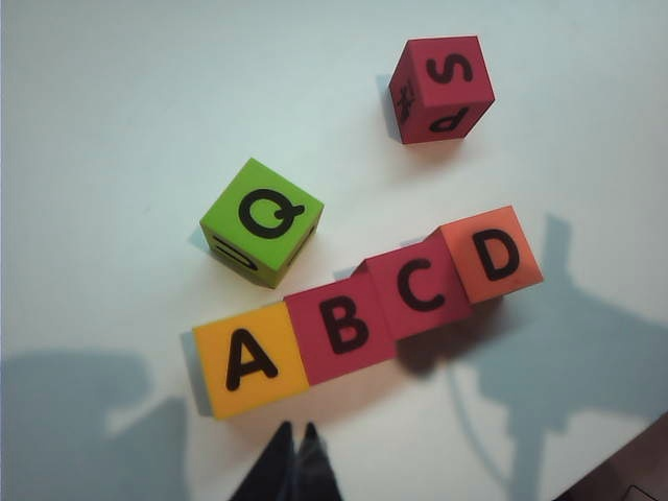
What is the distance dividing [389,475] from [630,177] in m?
0.290

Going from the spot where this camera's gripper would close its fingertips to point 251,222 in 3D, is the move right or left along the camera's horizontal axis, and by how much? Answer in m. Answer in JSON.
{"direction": "left", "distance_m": 0.042}

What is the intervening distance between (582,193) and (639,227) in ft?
0.165

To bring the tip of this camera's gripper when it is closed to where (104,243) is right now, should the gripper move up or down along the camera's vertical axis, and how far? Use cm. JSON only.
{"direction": "up", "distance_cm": 4.3}

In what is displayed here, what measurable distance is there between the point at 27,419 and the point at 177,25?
0.275m

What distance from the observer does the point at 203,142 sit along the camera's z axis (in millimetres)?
325

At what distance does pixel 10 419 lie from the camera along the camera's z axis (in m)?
0.264

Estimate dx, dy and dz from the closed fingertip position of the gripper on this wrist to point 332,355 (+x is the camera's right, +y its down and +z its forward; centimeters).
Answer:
(0.4, 1.7, 15.8)

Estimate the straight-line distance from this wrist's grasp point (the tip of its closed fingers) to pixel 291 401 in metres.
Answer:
0.205

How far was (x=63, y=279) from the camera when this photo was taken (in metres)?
0.288

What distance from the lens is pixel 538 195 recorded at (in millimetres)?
357

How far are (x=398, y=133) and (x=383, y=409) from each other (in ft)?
0.641

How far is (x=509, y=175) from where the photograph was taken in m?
0.358

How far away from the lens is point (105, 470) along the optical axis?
0.266m

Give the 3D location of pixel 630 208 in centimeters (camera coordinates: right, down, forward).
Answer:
(22.2, -3.4, 36.7)

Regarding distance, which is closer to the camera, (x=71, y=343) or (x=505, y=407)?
(x=71, y=343)

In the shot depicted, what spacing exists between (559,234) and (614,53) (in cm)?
17.9

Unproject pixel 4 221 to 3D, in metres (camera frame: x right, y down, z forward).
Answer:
(-0.207, -0.018, 0.291)

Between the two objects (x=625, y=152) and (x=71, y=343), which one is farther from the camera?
(x=625, y=152)

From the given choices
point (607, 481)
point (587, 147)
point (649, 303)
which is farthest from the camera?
point (607, 481)

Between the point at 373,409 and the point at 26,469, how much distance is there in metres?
0.197

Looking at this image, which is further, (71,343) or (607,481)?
(607,481)

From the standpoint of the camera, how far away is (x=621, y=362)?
0.333 meters

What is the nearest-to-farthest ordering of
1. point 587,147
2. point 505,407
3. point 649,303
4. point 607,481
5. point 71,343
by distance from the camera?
1. point 71,343
2. point 505,407
3. point 649,303
4. point 587,147
5. point 607,481

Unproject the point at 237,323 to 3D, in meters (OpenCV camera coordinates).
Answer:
(-0.055, 0.037, 0.249)

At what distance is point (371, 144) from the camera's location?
0.346 metres

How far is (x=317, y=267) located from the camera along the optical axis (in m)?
0.315
